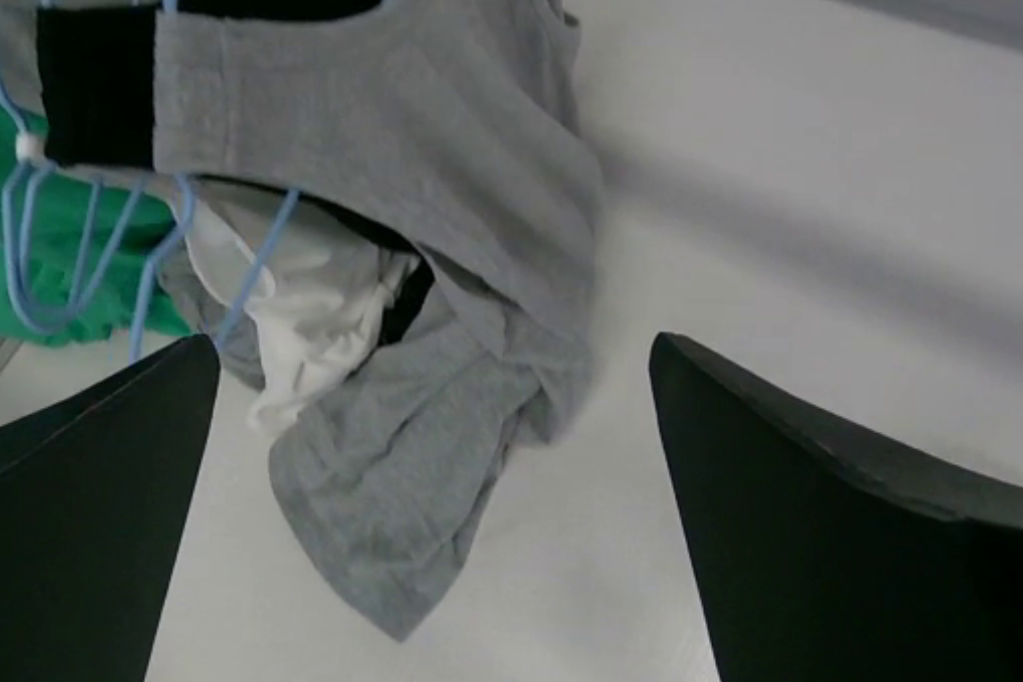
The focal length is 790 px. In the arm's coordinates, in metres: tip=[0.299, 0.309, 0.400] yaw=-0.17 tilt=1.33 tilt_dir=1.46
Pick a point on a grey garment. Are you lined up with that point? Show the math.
Grey garment: at (386, 467)
Where the gripper would land if lowered vertically: (592, 549)
Gap right in the picture ≈ -0.122 m
Gap up in the picture ≈ 0.050 m
Picture right, in the arm's axes = (cos(yaw), sin(yaw)) = (cos(-0.17), sin(-0.17)) = (0.986, -0.169)
Picture up, in the arm's axes = (-sin(yaw), cos(yaw)) = (0.169, 0.986)
Move = gap right · picture right + gap up · picture up = -0.122 · (0.986, -0.169) + 0.050 · (0.169, 0.986) = (-0.112, 0.070) m
Target = tip + move = (0.299, 0.309) + (-0.112, 0.070) = (0.187, 0.379) m
Length of the move = √((-0.112)² + 0.070²) = 0.132 m
Lined up (within 0.02 m)? 0.132 ≥ 0.02, so no
